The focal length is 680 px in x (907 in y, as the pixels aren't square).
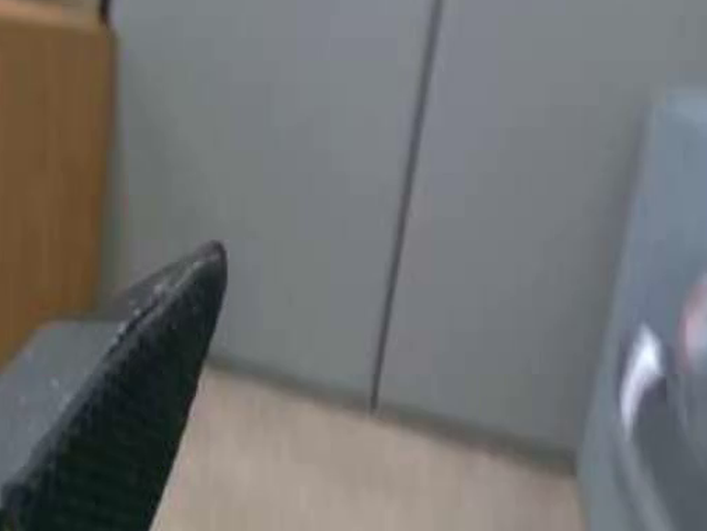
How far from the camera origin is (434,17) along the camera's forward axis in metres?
1.244

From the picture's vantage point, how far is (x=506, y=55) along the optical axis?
1236 millimetres

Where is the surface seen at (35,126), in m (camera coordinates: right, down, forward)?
(-0.484, -0.162, 1.145)

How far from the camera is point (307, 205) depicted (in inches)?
53.02

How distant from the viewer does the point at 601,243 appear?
1.274 m

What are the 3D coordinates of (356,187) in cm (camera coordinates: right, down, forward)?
(1.0, -11.3, 132.6)

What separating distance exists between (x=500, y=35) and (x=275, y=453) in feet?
2.250

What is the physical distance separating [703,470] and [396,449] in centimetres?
68.6

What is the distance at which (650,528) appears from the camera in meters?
0.788

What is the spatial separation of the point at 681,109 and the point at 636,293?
24.3 centimetres

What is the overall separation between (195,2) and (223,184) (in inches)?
10.05

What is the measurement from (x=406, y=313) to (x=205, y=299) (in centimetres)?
124.8

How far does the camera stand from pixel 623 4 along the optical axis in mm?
1186

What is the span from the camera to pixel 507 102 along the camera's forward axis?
4.109 feet

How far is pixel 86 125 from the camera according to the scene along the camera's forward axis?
4.219 feet

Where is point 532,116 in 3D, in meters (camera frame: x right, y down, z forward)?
(0.339, -0.210, 1.250)

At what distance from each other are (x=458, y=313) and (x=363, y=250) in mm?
209

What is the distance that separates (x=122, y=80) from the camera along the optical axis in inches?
53.25
